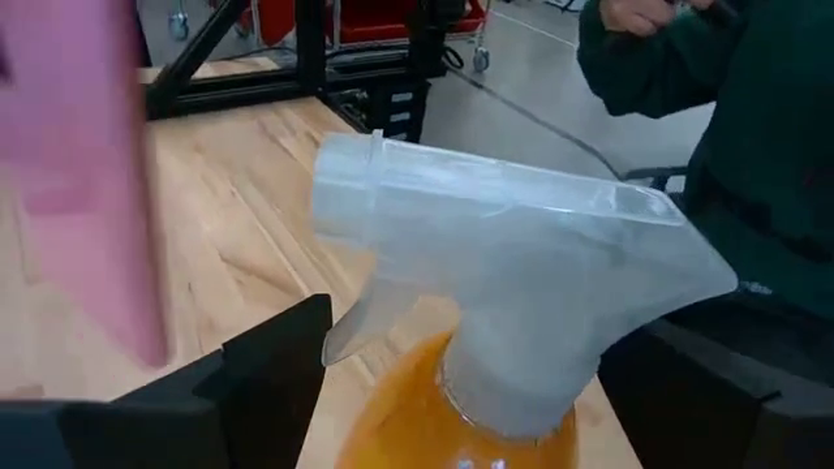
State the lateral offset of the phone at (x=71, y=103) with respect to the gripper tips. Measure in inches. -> Left by 3.7 inches
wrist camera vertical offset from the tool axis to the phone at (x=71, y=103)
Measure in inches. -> Up by 2.0 inches
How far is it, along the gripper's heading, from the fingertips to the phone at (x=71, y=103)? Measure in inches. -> 0.3 inches
